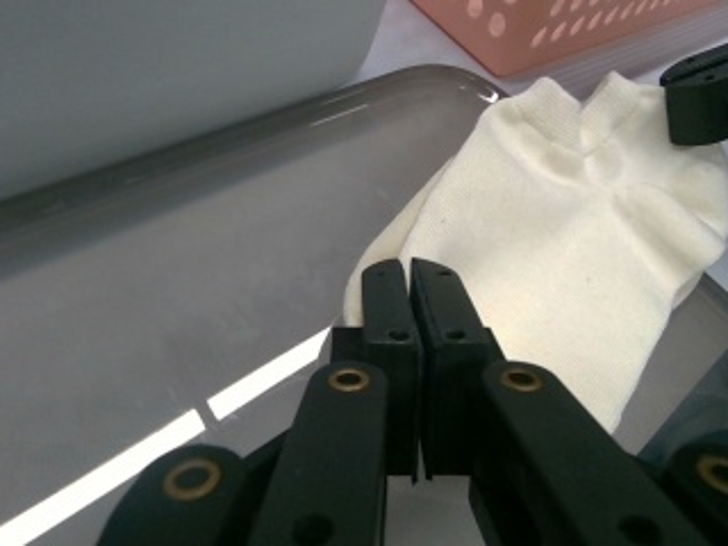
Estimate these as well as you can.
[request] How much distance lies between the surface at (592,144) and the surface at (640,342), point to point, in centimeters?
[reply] ~7.3 centimeters
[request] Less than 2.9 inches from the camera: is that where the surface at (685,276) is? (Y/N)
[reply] N
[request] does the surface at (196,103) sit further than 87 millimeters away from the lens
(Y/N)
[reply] Y
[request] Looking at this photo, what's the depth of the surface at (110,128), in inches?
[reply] ~5.7 inches
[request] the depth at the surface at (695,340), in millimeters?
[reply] ~178 millimeters
